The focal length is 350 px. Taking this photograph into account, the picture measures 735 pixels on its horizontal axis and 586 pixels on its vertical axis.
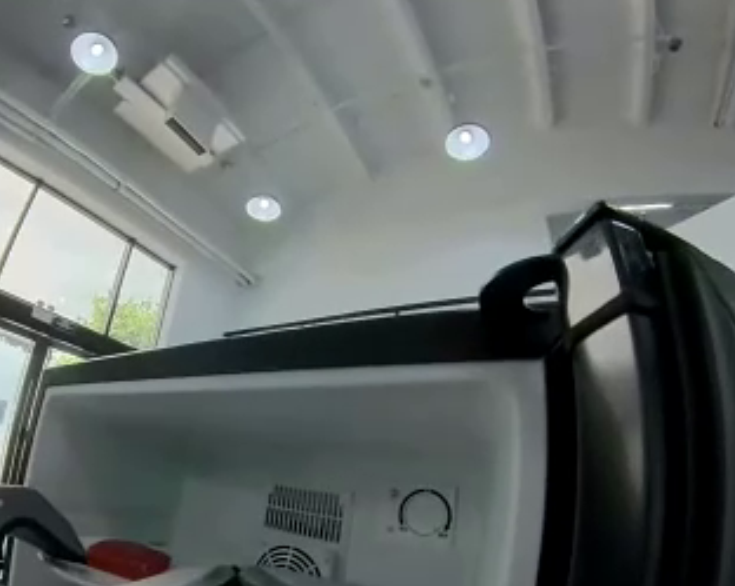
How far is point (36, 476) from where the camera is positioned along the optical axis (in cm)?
19.3

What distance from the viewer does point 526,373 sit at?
12.1cm

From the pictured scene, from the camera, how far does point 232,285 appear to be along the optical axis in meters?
5.604

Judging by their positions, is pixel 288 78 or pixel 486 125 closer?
pixel 288 78

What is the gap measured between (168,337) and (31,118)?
10.517 ft

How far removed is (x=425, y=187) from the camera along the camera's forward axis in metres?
5.307

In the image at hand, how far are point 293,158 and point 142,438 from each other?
5.298 metres

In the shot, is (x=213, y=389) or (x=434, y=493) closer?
(x=213, y=389)

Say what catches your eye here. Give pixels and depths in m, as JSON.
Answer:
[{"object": "red food", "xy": [123, 558], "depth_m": 0.188}]

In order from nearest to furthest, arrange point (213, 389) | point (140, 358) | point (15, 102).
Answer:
1. point (213, 389)
2. point (140, 358)
3. point (15, 102)

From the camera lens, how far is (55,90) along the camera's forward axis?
315.8 centimetres

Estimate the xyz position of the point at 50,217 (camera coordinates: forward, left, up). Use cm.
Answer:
(324.9, 356.5, 116.8)

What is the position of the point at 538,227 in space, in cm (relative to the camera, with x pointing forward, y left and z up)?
(459.8, -207.8, 84.4)

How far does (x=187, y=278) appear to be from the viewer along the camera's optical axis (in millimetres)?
4794

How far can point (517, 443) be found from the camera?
0.112 m

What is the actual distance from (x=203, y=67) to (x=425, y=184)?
318.0 centimetres

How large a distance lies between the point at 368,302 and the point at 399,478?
14.774ft

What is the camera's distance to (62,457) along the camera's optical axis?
221 millimetres
